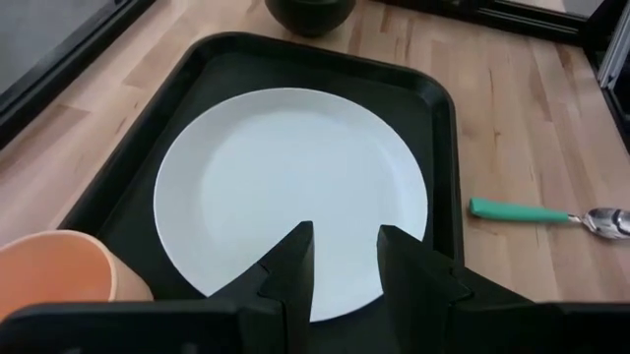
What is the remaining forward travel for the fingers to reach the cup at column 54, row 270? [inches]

3.1 inches

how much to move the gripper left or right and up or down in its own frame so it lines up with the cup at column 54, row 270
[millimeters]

left: 185 millimeters and down: 73 millimeters

